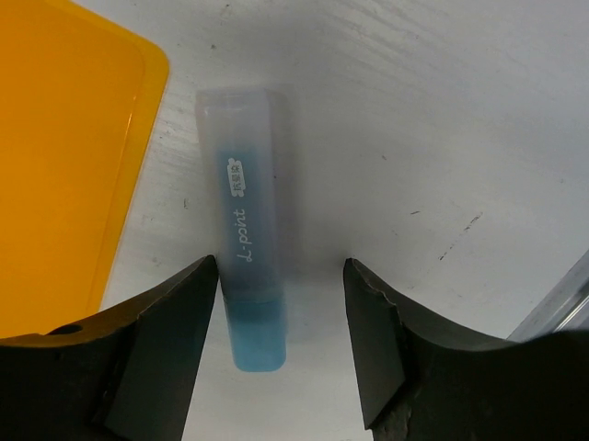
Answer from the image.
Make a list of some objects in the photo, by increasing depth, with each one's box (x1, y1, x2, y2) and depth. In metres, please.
1. orange plastic tray: [0, 0, 168, 337]; 0.118 m
2. clear plastic container: [196, 89, 286, 372]; 0.119 m
3. clear plastic container: [509, 251, 589, 341]; 0.166 m

